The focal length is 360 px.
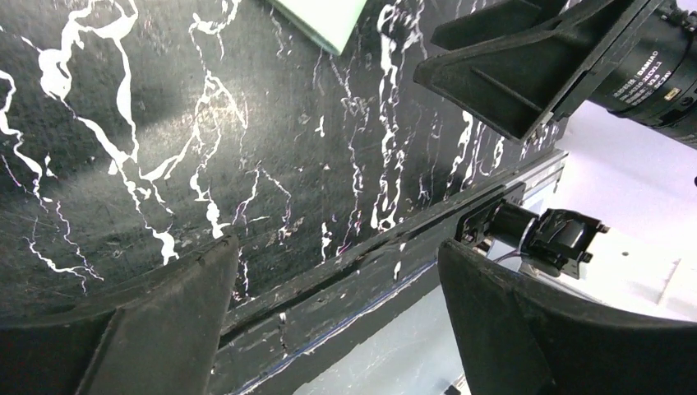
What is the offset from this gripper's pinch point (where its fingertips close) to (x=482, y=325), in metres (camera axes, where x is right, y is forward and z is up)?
(0.042, -0.049, -0.018)

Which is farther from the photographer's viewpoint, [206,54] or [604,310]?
[206,54]

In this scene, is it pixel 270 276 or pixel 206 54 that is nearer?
pixel 206 54

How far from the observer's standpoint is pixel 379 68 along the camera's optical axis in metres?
0.29

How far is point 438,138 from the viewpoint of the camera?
0.39 meters

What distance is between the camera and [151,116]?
7.47 inches

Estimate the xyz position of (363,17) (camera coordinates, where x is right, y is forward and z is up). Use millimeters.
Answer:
(16, 259, 134)

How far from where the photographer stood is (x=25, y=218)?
169 mm

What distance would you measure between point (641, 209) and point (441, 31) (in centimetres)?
62.5

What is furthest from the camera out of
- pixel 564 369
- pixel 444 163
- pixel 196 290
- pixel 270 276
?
pixel 444 163

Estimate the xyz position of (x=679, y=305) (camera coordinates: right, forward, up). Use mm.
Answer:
(377, 392, -117)

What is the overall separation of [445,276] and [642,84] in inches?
7.21

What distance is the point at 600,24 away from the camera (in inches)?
6.93

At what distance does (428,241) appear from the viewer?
1.549 ft

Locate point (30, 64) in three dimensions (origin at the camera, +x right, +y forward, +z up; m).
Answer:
(-0.134, 0.151, 0.058)

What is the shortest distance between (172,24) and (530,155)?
1.934 feet

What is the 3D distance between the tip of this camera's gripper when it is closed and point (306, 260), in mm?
176

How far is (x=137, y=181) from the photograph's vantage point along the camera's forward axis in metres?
0.20

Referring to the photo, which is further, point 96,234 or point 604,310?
point 96,234

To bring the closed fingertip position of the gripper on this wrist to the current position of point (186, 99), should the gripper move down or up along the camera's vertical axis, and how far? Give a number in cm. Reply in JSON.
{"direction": "up", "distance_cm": 7.4}

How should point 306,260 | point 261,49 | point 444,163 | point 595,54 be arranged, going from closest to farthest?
point 595,54 → point 261,49 → point 306,260 → point 444,163

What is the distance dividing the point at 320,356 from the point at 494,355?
1.083 ft

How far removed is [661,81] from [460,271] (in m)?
0.19

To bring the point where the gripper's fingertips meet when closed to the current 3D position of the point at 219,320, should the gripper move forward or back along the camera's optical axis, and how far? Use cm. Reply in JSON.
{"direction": "back", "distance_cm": 2.2}

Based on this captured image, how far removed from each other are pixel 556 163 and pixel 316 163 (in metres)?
0.62

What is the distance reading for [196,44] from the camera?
0.19 metres

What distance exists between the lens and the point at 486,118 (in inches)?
8.80
